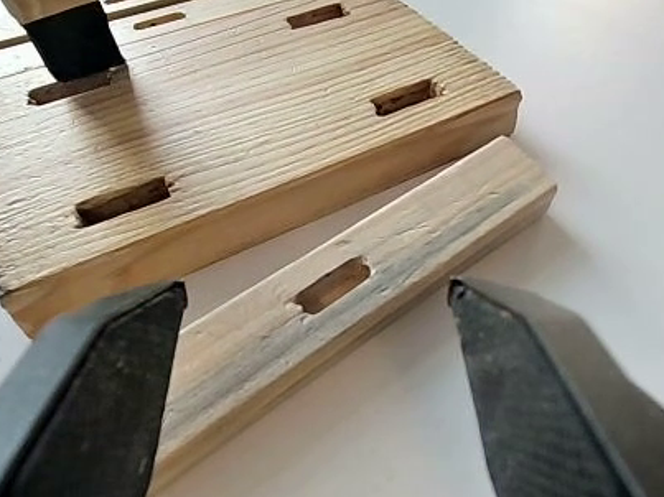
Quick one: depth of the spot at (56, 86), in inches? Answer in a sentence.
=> The spot at (56, 86) sits about 8.8 inches away.
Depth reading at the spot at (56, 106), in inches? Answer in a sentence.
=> It's about 8.5 inches away.
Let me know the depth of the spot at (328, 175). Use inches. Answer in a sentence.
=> It's about 7.4 inches away.
